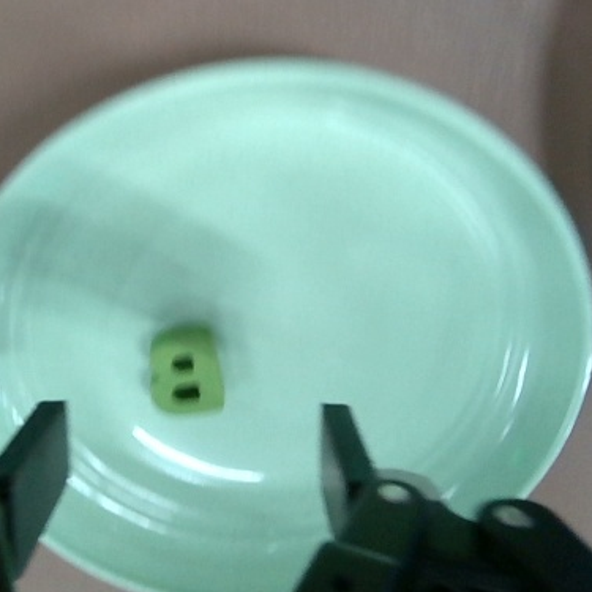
1. In the tool frame, what is the left/right and up/down move toward the green plate at (371,253)?
right by 0.055 m; up by 0.049 m
2. Please estimate how far the green plate at (371,253) lies ahead of the gripper tips along its pointing axis.
0.036 m
